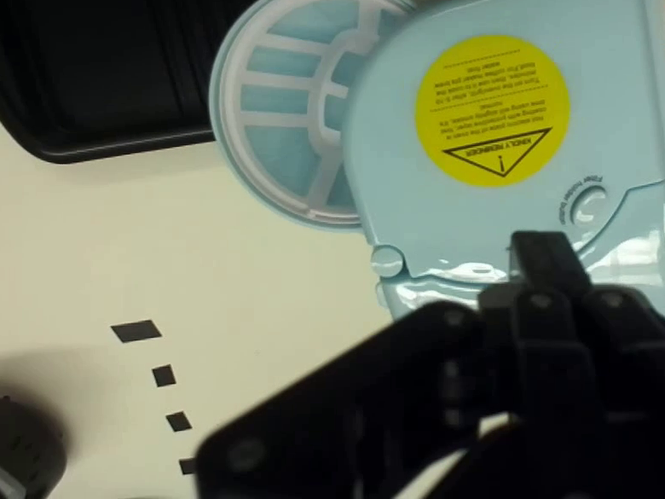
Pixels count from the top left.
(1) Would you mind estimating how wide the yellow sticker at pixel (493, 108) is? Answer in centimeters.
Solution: ~6.5 centimeters
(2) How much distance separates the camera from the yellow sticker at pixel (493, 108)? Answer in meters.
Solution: ~0.264 meters
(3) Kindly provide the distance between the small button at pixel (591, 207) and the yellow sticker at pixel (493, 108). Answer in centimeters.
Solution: ~6.2 centimeters
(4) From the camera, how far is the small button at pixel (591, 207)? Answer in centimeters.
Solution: ~27.6 centimeters
